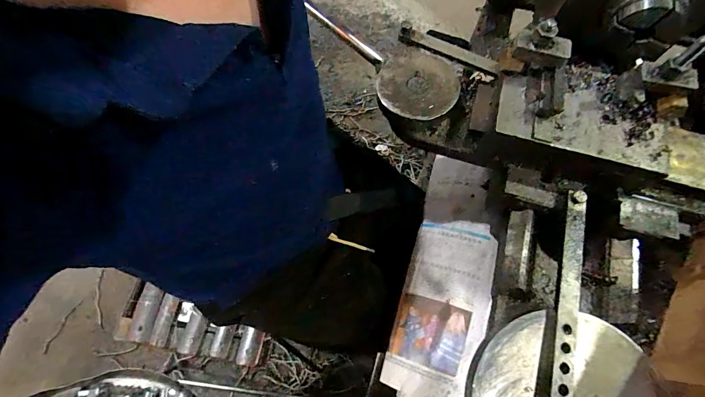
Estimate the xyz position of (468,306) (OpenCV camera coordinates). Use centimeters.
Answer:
(15.3, 14.1, 46.4)

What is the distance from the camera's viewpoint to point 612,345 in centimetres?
34.5

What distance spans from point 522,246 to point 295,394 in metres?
0.939

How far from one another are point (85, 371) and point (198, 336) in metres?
0.734

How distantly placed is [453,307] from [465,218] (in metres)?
0.133

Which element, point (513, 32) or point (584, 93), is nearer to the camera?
point (584, 93)

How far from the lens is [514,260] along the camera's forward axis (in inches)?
15.76

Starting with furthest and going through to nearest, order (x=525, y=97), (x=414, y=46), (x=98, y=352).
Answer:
(x=98, y=352)
(x=414, y=46)
(x=525, y=97)

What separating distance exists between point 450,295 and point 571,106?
26.9 cm

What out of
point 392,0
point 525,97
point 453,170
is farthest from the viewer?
point 392,0

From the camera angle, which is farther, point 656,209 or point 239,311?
point 239,311

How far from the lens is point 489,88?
451mm

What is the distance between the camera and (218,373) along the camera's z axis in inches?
43.60

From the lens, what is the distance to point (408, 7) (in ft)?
5.498

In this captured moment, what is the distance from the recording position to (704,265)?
0.499 m

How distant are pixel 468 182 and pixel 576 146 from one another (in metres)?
0.187

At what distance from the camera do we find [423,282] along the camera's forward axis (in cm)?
49.4

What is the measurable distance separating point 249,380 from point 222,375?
0.088m

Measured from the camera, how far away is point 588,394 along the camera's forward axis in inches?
13.24

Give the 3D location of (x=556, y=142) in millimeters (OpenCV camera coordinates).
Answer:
(211, -58, 366)

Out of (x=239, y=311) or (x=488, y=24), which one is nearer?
(x=239, y=311)

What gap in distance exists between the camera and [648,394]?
1.170 ft

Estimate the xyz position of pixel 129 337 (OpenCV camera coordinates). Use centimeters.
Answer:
(-36.6, 22.9, 58.3)
